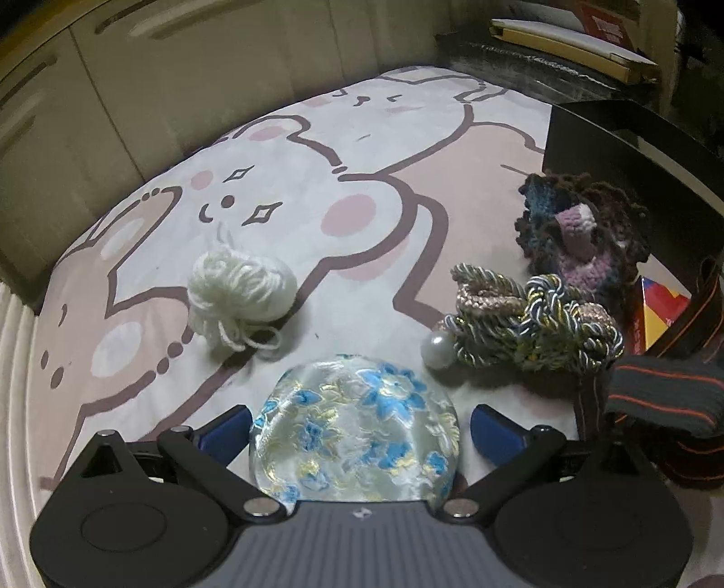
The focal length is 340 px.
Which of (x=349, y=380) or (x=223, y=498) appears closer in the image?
(x=223, y=498)

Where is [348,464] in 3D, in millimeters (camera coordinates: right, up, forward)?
(-5, -53, 124)

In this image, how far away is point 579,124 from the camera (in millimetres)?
186

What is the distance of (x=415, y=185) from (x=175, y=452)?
0.250m

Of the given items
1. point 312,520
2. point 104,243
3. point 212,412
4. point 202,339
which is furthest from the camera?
point 104,243

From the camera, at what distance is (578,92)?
0.304 metres

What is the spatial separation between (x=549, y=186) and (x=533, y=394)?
0.387 feet

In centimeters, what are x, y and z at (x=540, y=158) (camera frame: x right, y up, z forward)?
(17.6, 16.7, 26.4)

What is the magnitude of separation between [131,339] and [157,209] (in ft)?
0.604

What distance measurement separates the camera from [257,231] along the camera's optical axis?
251 millimetres

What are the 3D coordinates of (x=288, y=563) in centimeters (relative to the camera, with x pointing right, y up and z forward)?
(-1.1, -3.7, 4.3)

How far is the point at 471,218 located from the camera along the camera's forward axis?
224 mm

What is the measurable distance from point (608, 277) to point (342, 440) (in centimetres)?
15.6

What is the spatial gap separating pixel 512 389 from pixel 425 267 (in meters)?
0.091

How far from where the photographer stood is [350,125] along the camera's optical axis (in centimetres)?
34.3

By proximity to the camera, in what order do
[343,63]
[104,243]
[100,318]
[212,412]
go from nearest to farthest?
[212,412], [100,318], [104,243], [343,63]

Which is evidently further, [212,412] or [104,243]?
[104,243]

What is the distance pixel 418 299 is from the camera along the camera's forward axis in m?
0.191

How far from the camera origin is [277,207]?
10.40 inches

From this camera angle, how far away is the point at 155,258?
0.263m

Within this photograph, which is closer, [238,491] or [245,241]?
[238,491]

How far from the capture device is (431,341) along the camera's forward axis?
15.6 cm

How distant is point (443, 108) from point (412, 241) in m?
0.267
